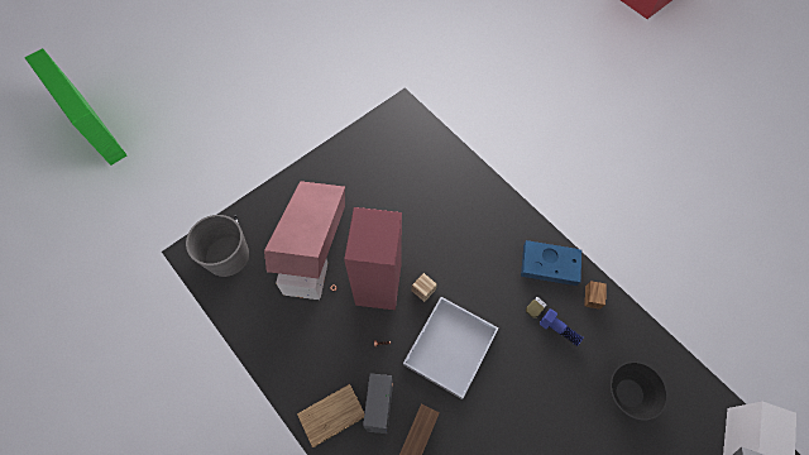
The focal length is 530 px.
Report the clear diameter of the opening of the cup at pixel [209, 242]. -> about 87 mm
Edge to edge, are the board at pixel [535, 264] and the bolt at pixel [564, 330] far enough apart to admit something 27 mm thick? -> yes
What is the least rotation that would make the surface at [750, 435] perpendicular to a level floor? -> about 0 deg
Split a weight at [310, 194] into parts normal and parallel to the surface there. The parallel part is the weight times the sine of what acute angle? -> about 28 deg
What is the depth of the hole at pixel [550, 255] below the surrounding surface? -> about 6 mm
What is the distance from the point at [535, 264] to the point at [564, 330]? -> about 124 mm
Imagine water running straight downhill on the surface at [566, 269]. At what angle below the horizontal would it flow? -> about 1 deg
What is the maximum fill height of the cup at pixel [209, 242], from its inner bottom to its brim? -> about 70 mm
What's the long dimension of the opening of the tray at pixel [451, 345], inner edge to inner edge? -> about 125 mm
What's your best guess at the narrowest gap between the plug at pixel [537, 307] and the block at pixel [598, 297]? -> about 68 mm
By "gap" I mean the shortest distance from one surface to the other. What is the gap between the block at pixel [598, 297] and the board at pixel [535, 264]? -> about 14 mm
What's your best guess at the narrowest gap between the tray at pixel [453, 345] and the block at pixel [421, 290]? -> about 17 mm
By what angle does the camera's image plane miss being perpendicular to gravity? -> about 25 deg
